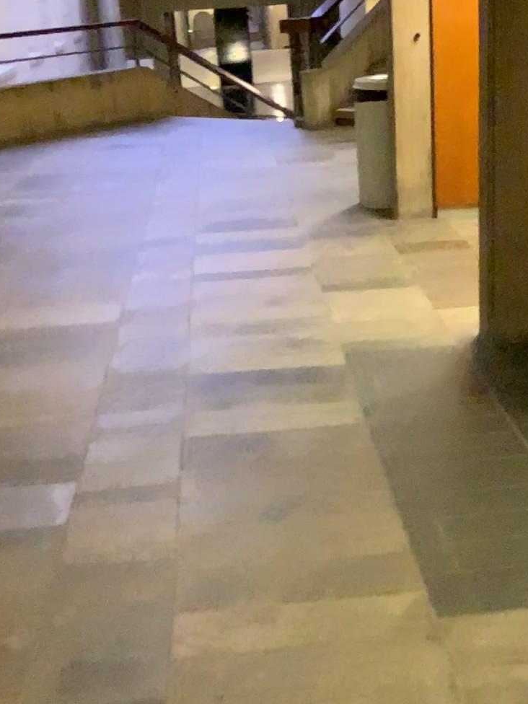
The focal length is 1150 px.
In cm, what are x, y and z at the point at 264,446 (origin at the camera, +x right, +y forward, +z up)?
(0, 359, -29)

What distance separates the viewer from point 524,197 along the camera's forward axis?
4.27 metres

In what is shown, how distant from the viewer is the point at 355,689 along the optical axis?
231 centimetres

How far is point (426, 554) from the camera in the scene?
283cm

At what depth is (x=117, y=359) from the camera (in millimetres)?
4520

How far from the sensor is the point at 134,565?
290 centimetres

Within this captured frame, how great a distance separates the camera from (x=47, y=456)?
11.9 ft

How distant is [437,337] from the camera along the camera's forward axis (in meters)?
4.52

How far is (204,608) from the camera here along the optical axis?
2665 mm

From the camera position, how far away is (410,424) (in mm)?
3684

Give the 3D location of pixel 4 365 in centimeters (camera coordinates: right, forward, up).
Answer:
(-100, 456, -5)
